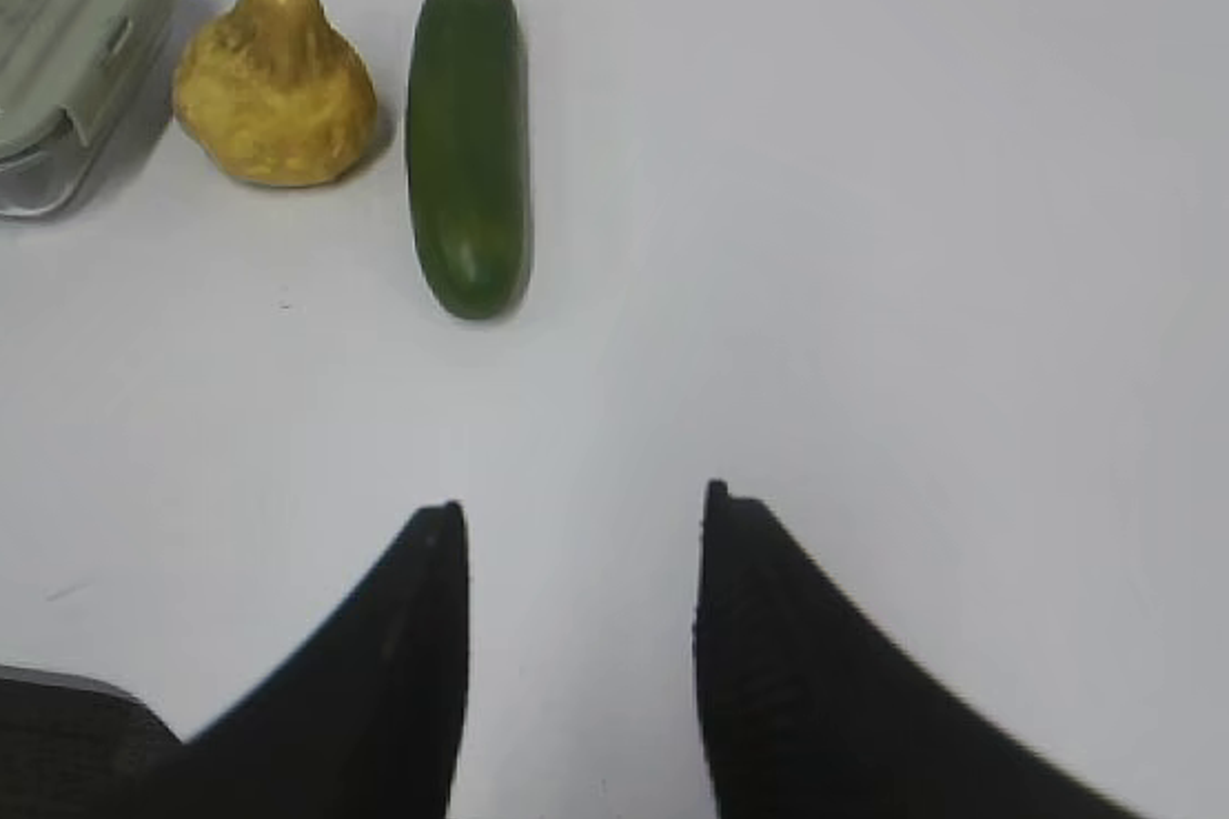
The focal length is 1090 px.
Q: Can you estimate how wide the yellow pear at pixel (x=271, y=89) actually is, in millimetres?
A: ~64 millimetres
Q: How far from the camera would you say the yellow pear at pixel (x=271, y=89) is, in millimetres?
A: ~389 millimetres
